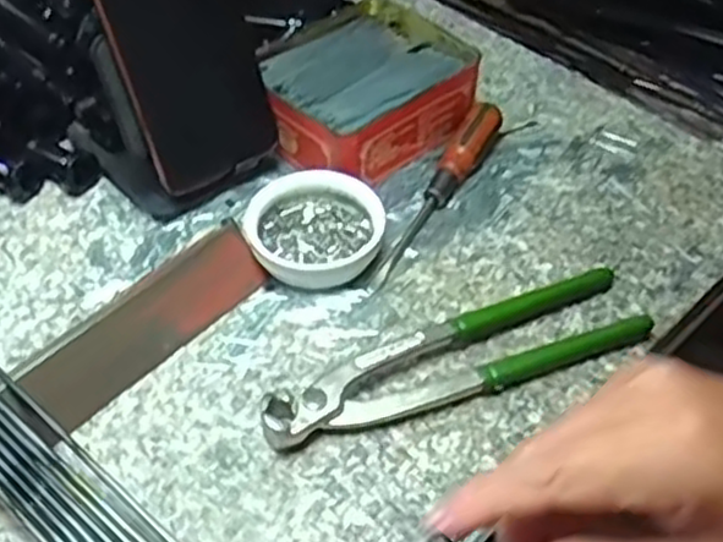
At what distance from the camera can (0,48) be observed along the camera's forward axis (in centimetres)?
54.2

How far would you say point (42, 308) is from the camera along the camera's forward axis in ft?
1.49

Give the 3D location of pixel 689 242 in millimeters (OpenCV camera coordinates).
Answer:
(188, -16, 498)

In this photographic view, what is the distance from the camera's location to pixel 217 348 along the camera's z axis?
0.44 metres

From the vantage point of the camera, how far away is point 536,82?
60.0cm

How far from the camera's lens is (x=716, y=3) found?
64.6 cm

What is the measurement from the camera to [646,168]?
1.775 feet

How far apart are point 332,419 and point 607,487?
7.00 inches

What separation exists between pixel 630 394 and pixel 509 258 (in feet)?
0.78

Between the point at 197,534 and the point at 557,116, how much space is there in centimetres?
36.1

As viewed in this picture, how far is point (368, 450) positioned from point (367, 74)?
0.26m

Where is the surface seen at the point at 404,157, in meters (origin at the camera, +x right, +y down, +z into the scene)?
(0.027, -0.071, 0.539)

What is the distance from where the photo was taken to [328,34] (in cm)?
56.7

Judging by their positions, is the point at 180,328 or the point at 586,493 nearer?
the point at 586,493

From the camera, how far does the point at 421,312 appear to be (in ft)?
1.50

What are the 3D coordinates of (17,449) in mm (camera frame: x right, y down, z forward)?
(-147, 76, 367)

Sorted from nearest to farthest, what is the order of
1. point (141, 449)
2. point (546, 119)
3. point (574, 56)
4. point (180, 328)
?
point (141, 449)
point (180, 328)
point (546, 119)
point (574, 56)

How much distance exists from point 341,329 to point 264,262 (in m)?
0.06

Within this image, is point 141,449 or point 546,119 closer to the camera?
point 141,449

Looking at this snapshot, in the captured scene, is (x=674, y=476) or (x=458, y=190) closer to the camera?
(x=674, y=476)

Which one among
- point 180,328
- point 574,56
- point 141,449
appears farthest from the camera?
point 574,56

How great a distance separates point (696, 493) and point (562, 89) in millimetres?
411

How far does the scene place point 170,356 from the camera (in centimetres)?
43.4
